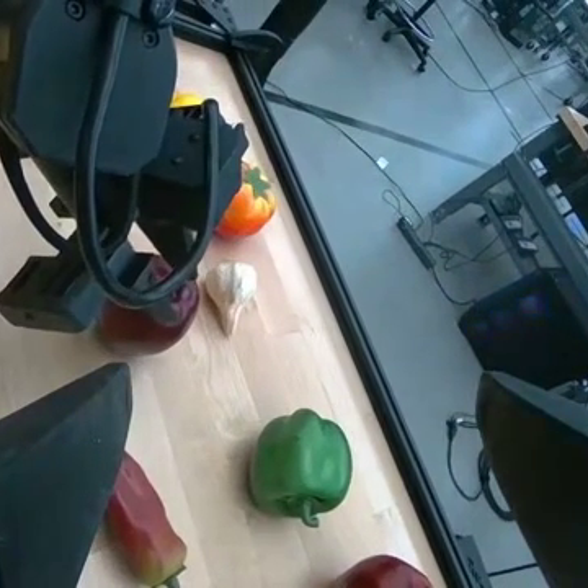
Mirror this picture across its vertical midline: is the red chili seen at (144, 533) now right or left of centre? right
If the picture were rotated 90 degrees to the right, would the green pepper seen at (302, 456) sit below or above the red chili seen at (144, 533)? below
